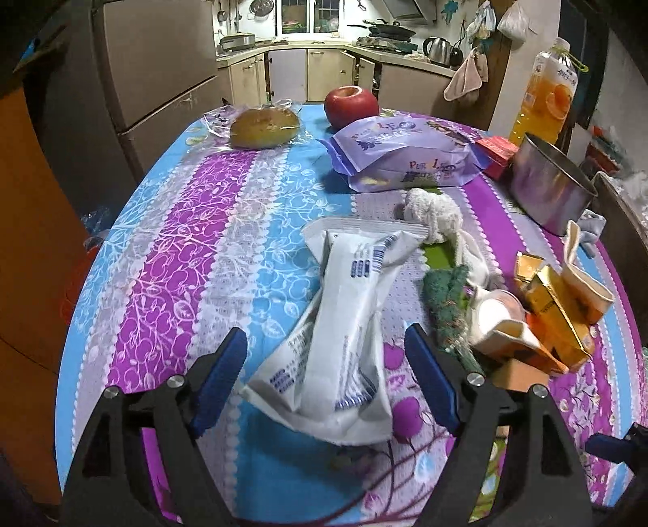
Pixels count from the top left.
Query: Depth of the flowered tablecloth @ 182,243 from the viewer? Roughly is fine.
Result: Around 0.19 m.
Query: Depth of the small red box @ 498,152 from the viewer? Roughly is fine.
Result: Around 0.26 m.
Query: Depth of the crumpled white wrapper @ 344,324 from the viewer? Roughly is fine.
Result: Around 0.12 m.
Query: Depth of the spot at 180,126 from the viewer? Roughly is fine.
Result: Around 0.53 m.
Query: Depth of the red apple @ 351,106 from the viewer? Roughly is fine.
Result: Around 0.27 m.
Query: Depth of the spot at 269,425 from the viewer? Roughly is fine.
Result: Around 0.12 m.
